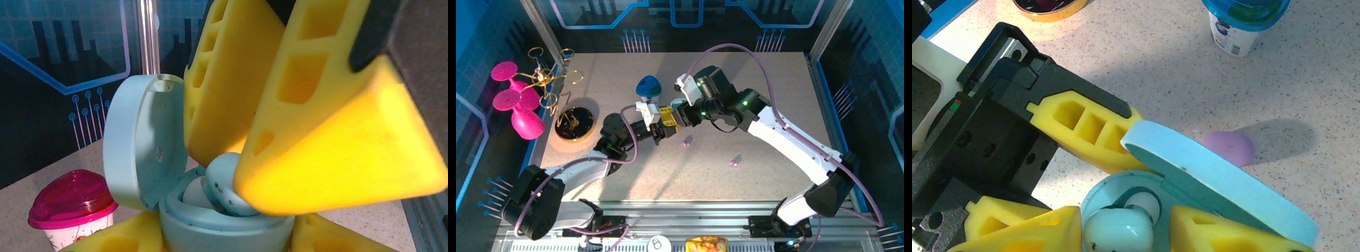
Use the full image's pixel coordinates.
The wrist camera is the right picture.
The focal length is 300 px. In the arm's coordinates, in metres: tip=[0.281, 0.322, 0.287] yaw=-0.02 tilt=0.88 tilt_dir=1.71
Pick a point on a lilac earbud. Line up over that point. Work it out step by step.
Lilac earbud: at (1228, 147)
Where the gripper would land: (1125, 220)
Gap right in the image ≈ 0.074 m
Gap up in the image ≈ 0.089 m
Image right, in the arm's axes = (cos(yaw), sin(yaw)) = (cos(-0.02), sin(-0.02)) = (1.000, -0.020)
Image up, in the arm's axes = (-sin(yaw), cos(yaw)) = (0.020, 1.000)
Move = gap right × image right + gap up × image up = 0.074 × (1.000, -0.020) + 0.089 × (0.020, 1.000) = (0.076, 0.088) m
Goal = tip + move = (0.281, 0.322) + (0.076, 0.088) = (0.357, 0.410) m
Distance to move = √(0.076² + 0.088²) = 0.116 m
Lined up to begin with (within 0.02 m)? 0.116 ≥ 0.02, so no
